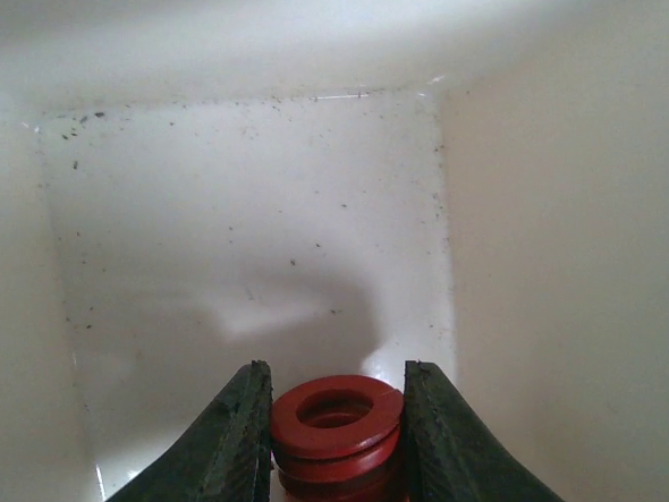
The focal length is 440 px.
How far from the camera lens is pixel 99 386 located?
10.3 centimetres

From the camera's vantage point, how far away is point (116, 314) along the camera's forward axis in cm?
10.2

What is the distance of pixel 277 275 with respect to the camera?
0.108 m

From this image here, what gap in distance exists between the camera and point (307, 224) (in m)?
0.108

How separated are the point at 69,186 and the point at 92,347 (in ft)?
0.120

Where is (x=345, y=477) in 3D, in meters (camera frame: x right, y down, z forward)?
(0.002, 0.041, 0.080)

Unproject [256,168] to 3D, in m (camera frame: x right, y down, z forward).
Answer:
(-0.018, -0.019, 0.104)

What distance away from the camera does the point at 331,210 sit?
10.9 cm

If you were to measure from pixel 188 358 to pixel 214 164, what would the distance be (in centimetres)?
4.6

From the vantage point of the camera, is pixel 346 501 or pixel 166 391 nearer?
pixel 346 501

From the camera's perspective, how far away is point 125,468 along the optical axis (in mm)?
105

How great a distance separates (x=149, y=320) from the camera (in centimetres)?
10.3

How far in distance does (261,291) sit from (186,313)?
0.018 m

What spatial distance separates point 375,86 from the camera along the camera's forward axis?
0.347 feet

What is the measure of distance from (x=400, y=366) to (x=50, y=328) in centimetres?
8.3

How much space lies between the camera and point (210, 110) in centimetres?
10.1

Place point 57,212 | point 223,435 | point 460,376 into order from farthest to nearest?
point 460,376
point 57,212
point 223,435

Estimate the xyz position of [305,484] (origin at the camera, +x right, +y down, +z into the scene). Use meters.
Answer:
(-0.005, 0.043, 0.082)

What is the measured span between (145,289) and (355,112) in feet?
0.212

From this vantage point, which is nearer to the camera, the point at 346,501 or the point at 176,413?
the point at 346,501

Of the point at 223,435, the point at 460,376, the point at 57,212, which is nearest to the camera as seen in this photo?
the point at 223,435
